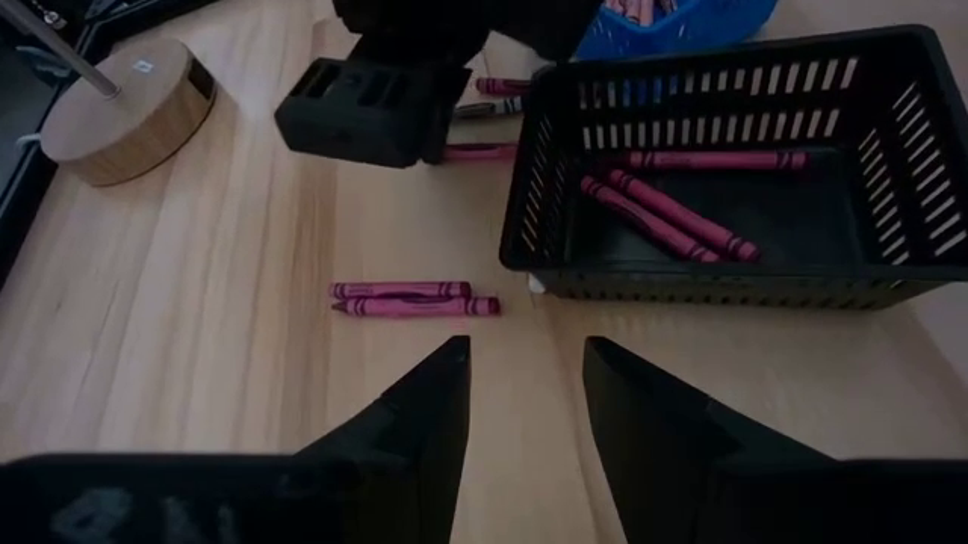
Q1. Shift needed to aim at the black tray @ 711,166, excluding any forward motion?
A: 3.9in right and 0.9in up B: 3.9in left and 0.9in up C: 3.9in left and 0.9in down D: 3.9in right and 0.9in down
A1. A

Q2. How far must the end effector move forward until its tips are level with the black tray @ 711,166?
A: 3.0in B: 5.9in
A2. B

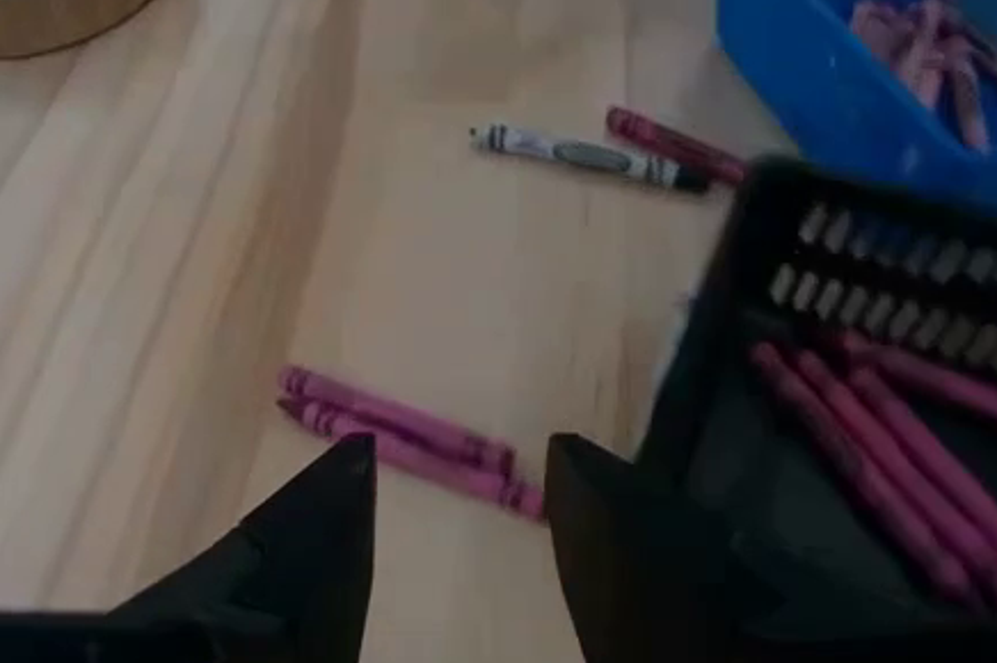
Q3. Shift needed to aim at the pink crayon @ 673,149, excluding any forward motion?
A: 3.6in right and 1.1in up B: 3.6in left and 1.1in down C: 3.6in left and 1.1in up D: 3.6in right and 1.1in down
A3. A

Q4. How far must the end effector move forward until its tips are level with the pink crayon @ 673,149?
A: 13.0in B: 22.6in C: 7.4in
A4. C

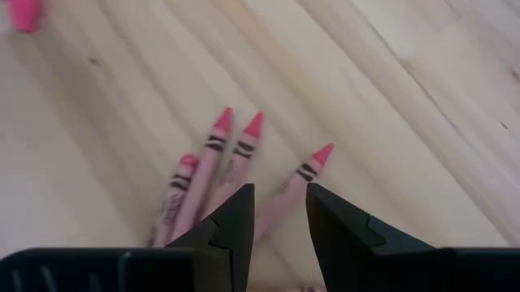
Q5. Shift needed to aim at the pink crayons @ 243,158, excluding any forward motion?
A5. 0.7in left and 0.2in up

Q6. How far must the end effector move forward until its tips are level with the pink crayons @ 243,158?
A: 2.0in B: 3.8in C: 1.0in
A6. C

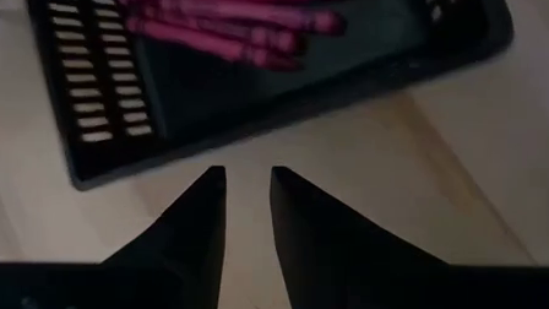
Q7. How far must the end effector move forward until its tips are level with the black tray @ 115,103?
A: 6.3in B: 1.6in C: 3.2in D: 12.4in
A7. C

